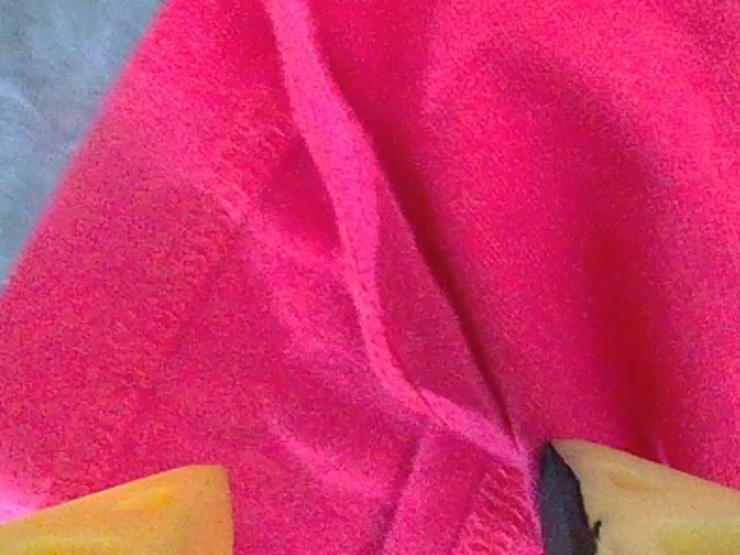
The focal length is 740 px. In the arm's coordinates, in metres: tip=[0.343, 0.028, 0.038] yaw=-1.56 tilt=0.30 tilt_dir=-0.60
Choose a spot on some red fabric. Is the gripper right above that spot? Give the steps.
Red fabric: pixel (482, 160)
Spot straight below the gripper: (360, 404)
Error right in the image ≈ 0.017 m
Error up in the image ≈ 0.038 m
Image right, in the arm's axes = (cos(yaw), sin(yaw)) = (cos(-1.56), sin(-1.56)) = (0.011, -1.000)
Image up, in the arm's axes = (-sin(yaw), cos(yaw)) = (1.000, 0.011)
Move = error right × image right + error up × image up = 0.017 × (0.011, -1.000) + 0.038 × (1.000, 0.011) = (0.038, -0.017) m
New position = tip + move = (0.343, 0.028) + (0.038, -0.017) = (0.381, 0.011) m
Distance to move = √(0.038² + (-0.017)²) = 0.042 m
Lined up (within 0.02 m)? 0.042 ≥ 0.02, so no
